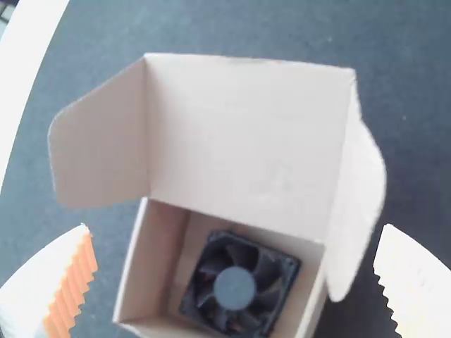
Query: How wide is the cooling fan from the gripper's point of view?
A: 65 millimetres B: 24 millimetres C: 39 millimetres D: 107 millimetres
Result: C
